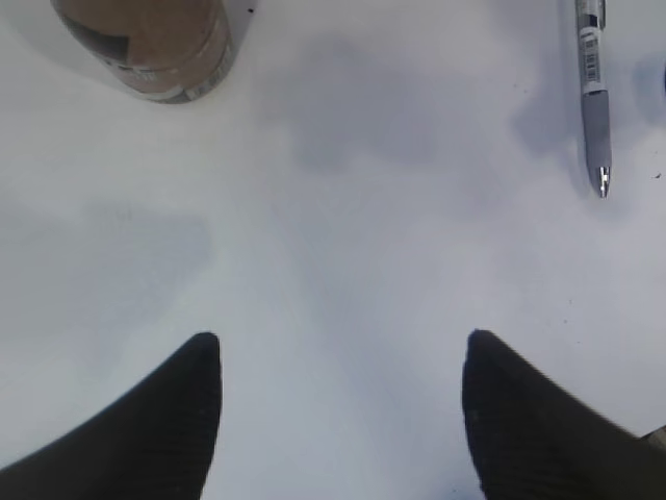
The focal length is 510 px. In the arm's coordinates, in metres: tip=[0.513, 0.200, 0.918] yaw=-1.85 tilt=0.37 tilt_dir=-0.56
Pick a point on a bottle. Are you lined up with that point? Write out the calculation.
Bottle: at (164, 47)
Going straight down, the gripper lands at: (308, 291)
Gap right in the image ≈ -0.056 m
Gap up in the image ≈ 0.097 m
Image right, in the arm's axes = (cos(yaw), sin(yaw)) = (cos(-1.85), sin(-1.85)) = (-0.276, -0.961)
Image up, in the arm's axes = (-sin(yaw), cos(yaw)) = (0.961, -0.276)
Move = gap right × image right + gap up × image up = -0.056 × (-0.276, -0.961) + 0.097 × (0.961, -0.276) = (0.109, 0.027) m
New position = tip + move = (0.513, 0.200) + (0.109, 0.027) = (0.622, 0.227) m
Length of the move = √(0.109² + 0.027²) = 0.112 m
Lined up (within 0.02 m)? 0.112 ≥ 0.02, so no
